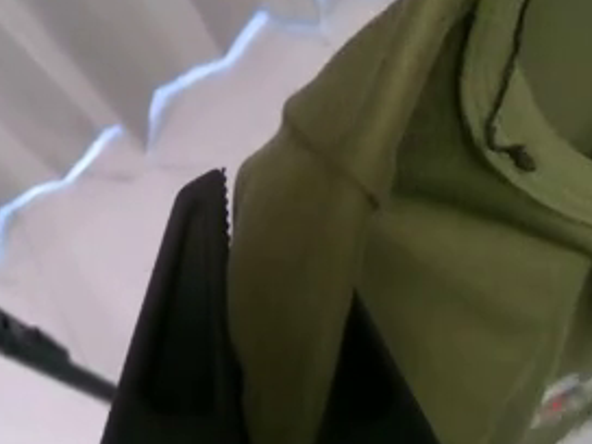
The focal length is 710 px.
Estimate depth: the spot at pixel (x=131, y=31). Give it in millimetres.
The camera is 1294 mm from the spot at pixel (x=131, y=31).
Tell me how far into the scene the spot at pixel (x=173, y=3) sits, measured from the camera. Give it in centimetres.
129.4 cm or so.
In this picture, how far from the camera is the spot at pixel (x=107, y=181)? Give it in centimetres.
140.6 cm or so.
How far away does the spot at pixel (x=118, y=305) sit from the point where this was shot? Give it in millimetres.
Depth: 1266 mm.
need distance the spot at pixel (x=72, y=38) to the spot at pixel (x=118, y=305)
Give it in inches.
It comes to 19.2 in.
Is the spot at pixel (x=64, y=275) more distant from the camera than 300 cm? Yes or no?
No
